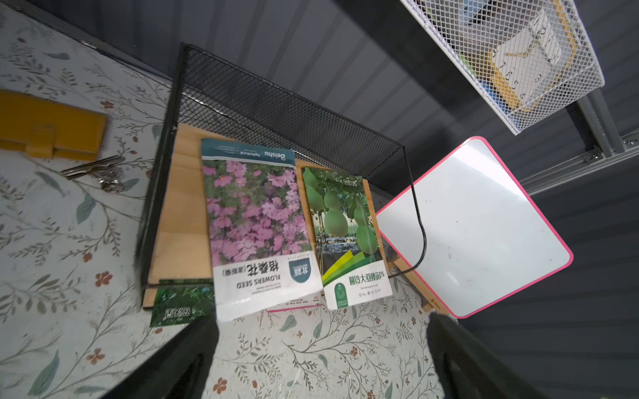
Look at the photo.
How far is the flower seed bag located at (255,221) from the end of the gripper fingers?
15.8 centimetres.
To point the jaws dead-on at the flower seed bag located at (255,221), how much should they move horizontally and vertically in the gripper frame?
Left by 6.6 centimetres, down by 3.8 centimetres.
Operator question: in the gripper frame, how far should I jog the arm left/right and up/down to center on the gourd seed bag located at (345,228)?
Right by 3.8 centimetres, down by 8.8 centimetres.
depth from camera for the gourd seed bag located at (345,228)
31.4 centimetres.
